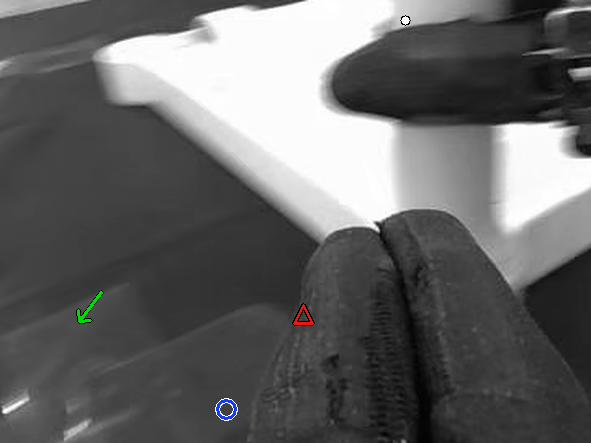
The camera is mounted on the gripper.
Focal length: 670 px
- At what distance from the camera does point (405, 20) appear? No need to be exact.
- It's roughly 171 millimetres from the lens.
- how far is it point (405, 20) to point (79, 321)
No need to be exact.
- Straight line: 182 millimetres.
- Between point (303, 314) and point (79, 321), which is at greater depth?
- Point (79, 321) is farther.
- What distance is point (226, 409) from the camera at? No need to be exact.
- The camera is 230 millimetres from point (226, 409).
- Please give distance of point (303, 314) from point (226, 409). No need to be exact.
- Just about 166 millimetres.
